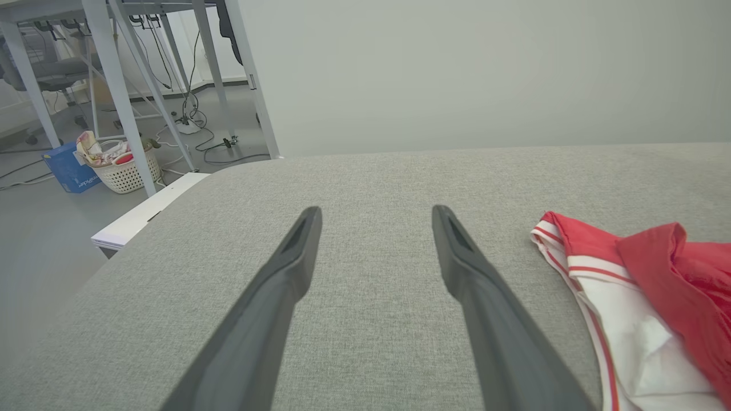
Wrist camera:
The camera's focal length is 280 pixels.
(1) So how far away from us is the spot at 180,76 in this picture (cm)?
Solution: The depth is 233.7 centimetres.
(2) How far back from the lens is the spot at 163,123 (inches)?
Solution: Estimated at 80.8 inches.
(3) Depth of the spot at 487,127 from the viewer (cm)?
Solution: Looks like 64.5 centimetres.
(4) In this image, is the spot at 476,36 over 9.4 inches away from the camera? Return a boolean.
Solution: True
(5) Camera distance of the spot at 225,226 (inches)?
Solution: The depth is 13.0 inches.
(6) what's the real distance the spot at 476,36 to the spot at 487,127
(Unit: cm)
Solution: Somewhere around 19.7 centimetres.
